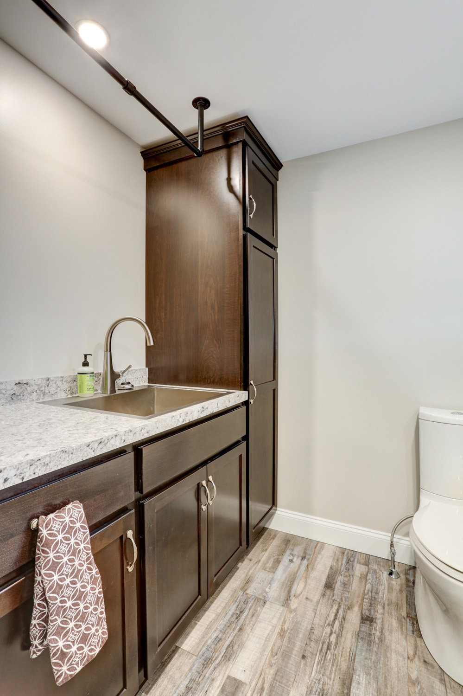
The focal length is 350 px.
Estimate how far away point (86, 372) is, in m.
1.54
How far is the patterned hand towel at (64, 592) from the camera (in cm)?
72.9
